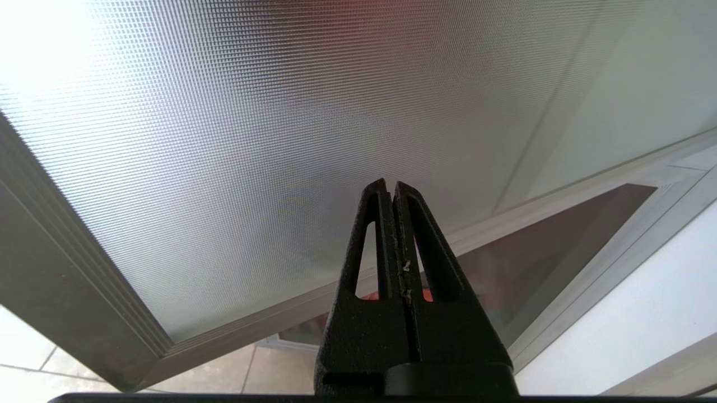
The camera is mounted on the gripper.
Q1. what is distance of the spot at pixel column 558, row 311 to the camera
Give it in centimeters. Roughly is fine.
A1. Around 66 cm.

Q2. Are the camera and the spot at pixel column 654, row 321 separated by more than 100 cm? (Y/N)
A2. N

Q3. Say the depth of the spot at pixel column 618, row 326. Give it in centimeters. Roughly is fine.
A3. Close to 57 cm.

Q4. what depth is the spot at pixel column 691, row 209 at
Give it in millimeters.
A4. Close to 450 mm.

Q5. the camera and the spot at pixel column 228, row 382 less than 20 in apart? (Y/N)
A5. N

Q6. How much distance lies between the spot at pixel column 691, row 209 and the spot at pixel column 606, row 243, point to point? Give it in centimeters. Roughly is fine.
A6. It comes to 10 cm.

